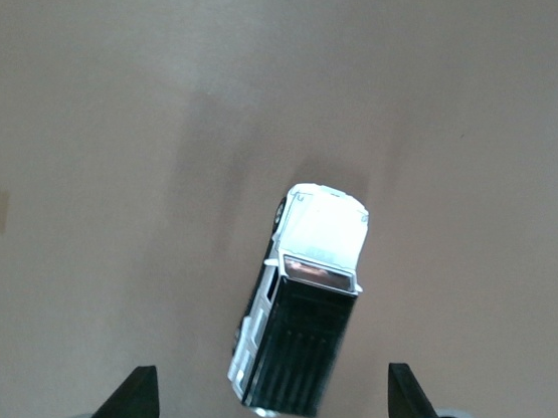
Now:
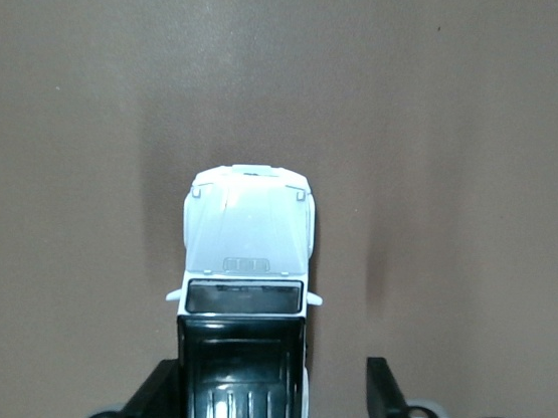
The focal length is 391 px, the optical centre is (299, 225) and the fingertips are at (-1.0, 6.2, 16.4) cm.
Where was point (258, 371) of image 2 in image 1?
[322, 323]
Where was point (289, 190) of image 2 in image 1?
[358, 213]
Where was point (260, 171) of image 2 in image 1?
[340, 194]
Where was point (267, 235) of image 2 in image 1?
[338, 238]
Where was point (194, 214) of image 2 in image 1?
[297, 211]
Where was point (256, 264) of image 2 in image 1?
[327, 255]
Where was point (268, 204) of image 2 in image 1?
[343, 218]
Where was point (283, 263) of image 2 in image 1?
[343, 259]
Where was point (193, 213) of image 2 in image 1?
[296, 210]
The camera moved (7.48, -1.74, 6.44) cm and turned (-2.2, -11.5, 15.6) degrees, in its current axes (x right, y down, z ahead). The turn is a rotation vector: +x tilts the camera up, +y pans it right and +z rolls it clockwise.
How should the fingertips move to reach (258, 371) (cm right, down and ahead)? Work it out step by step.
In image 1: (322, 323)
Lens distortion: small
With the camera's turn undone = (322, 323) rotated by (2.2, 11.5, -15.6) degrees = (426, 290)
Parallax in x = 426 − 258 = 168 px
Pixels from centre = 426 − 299 = 127 px
Depth = (focal length × move right − pixels from centre × move ahead) ÷ parallax = (391 × 7.48 − 127 × 6.44) ÷ 168 = (2924.68 − 817.88) ÷ 168 = 2106.8 ÷ 168 = 12.5 cm
Right of the camera = (x − centre x) × depth ÷ focal length = (258 − 299) × 12.5 ÷ 391 = -1.3 cm
Down from the camera = (y − centre y) × depth ÷ focal length = (371 − 225) × 12.5 ÷ 391 = 4.7 cm
Offset = (right, down, depth) − fingertips = (-1.3, 4.7, 12.5) − (-1.0, 6.2, 16.4) = (-0.3, -1.5, -3.9) cm
Between the fingers? no
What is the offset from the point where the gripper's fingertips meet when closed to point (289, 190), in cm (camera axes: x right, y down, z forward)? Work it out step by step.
In image 1: (358, 213)
Lens distortion: small
With the camera's turn undone = (358, 213) rotated by (2.2, 11.5, -15.6) degrees = (433, 170)
Parallax in x = 433 − 289 = 144 px
Pixels from centre = 433 − 299 = 134 px
Depth = (focal length × move right − pixels from centre × move ahead) ÷ parallax = (391 × 7.48 − 134 × 6.44) ÷ 144 = (2924.68 − 862.96) ÷ 144 = 2061.72 ÷ 144 = 14.3 cm
Right of the camera = (x − centre x) × depth ÷ focal length = (289 − 299) × 14.3 ÷ 391 = -0.4 cm
Down from the camera = (y − centre y) × depth ÷ focal length = (190 − 225) × 14.3 ÷ 391 = -1.3 cm
Offset = (right, down, depth) − fingertips = (-0.4, -1.3, 14.3) − (-1.0, 6.2, 16.4) = (0.6, -7.5, -2.1) cm
Between the fingers? no
